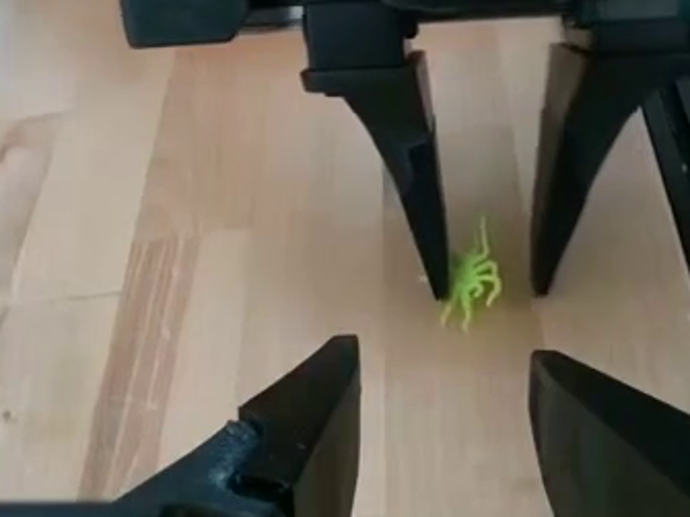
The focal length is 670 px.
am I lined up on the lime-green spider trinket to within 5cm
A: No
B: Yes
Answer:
B
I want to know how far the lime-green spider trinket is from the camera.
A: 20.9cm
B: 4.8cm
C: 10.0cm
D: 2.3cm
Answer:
A
